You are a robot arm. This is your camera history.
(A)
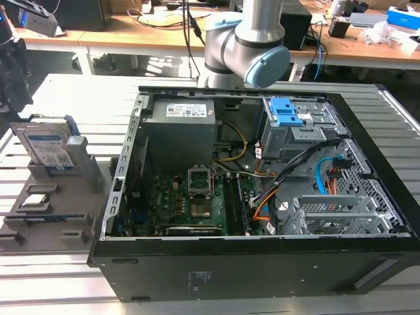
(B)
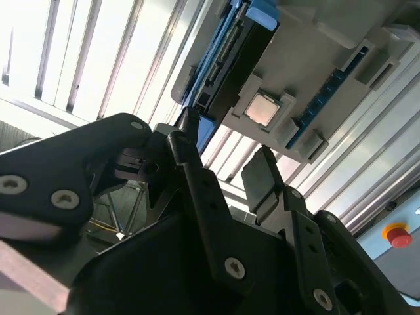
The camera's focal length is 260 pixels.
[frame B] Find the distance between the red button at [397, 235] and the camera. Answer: 37.3 cm.
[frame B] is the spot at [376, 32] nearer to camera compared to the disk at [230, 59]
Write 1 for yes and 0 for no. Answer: 0
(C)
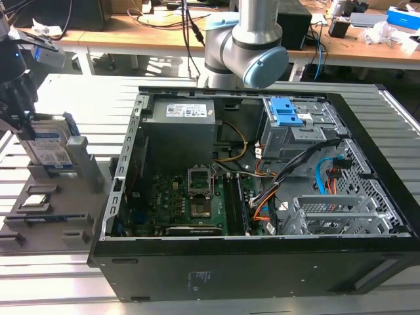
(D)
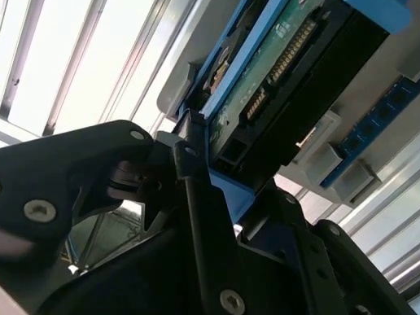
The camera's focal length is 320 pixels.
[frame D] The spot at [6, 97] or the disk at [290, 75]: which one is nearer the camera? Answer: The disk at [290, 75].
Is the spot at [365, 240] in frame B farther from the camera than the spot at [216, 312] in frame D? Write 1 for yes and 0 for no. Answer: 1
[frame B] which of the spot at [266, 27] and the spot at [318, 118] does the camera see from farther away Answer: The spot at [318, 118].
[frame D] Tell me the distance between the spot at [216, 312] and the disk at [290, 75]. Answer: 7.8 cm.
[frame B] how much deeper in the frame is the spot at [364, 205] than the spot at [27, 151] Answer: 34.0 cm.
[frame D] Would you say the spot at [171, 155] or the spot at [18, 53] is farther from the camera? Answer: The spot at [18, 53].
